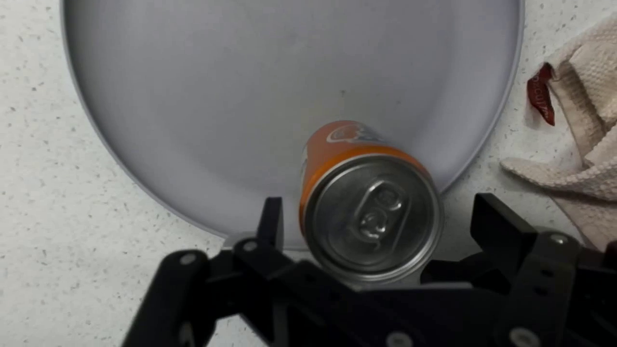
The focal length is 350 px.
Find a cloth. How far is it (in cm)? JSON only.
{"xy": [581, 188], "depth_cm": 21.0}
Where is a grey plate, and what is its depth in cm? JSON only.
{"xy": [213, 77], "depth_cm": 22.1}
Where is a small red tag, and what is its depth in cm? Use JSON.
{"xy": [538, 94], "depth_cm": 22.3}
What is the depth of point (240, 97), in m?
0.224
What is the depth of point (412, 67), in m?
0.222
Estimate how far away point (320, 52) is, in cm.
22.0
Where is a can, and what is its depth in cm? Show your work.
Pixel: (371, 207)
Edge pixels: (300, 201), (440, 201)
Size in pixels = 440 - 300 = 140 px
True size ≈ 5.5 cm
Depth = focal length · true size / size in pixels = 350 · 5.5 / 140 = 13.8 cm
